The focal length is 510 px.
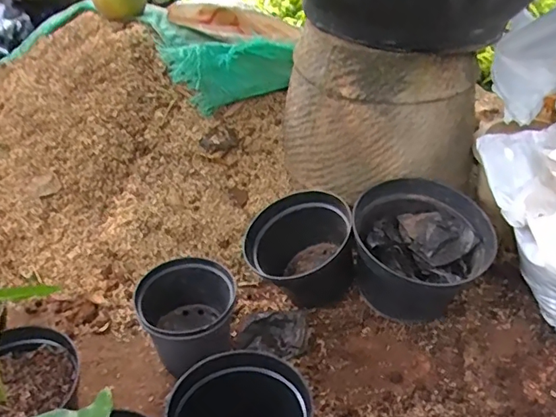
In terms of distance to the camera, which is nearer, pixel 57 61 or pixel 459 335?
pixel 459 335

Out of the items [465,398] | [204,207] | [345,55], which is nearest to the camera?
[465,398]

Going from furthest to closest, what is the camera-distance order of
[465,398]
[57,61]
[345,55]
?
[57,61] → [345,55] → [465,398]

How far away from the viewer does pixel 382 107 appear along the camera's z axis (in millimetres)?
858

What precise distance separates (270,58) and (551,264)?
673 mm

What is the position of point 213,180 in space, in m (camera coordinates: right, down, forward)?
(-0.127, -0.055, 1.026)

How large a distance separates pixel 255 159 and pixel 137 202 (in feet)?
0.82

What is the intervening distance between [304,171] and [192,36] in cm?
43.1

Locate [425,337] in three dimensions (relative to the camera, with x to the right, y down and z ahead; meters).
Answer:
(0.251, 0.219, 0.862)

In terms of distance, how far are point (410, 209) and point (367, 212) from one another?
83mm

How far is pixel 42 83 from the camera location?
116.7cm

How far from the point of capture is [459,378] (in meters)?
0.80

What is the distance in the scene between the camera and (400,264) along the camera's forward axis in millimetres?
799

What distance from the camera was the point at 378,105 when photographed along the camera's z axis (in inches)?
33.71

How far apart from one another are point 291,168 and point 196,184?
193 mm

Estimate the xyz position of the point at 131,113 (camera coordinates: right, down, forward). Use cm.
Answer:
(-29.0, -18.9, 103.6)

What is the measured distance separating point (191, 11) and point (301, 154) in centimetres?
51.3

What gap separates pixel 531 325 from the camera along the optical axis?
86.7 centimetres

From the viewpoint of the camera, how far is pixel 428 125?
0.87m

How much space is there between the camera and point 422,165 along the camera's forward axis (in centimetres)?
91.9

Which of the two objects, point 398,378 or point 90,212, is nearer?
point 398,378

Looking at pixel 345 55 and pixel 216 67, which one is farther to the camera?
pixel 216 67

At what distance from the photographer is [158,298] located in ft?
2.79
